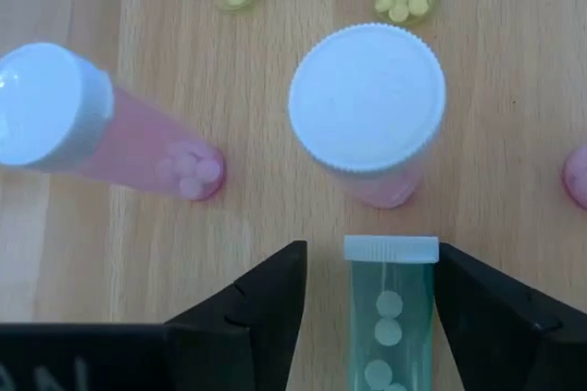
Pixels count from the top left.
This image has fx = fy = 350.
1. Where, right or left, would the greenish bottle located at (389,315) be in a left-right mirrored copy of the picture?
left
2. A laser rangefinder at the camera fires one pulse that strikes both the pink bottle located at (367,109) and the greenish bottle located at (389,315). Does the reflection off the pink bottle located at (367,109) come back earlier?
yes
